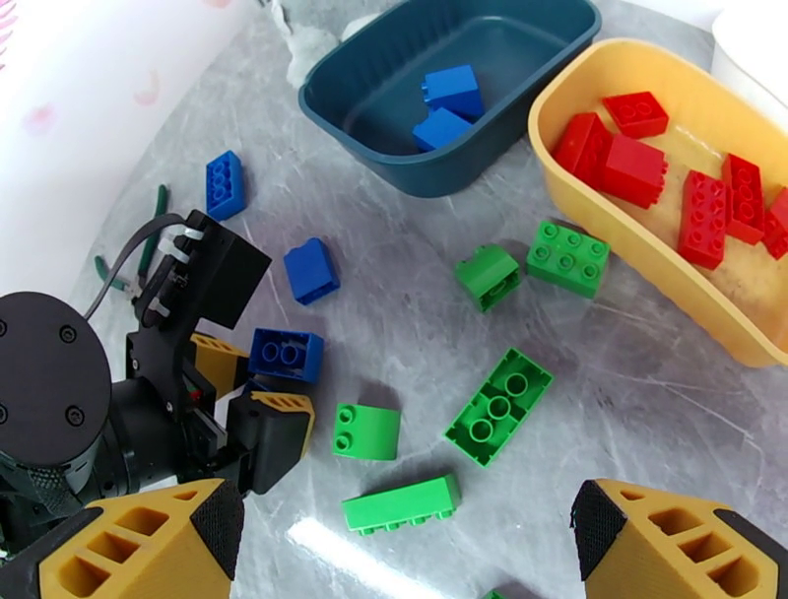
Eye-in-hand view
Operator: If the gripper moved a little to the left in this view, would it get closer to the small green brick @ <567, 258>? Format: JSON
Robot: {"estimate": "no"}
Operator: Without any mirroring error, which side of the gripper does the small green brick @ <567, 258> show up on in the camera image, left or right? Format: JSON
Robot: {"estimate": "right"}
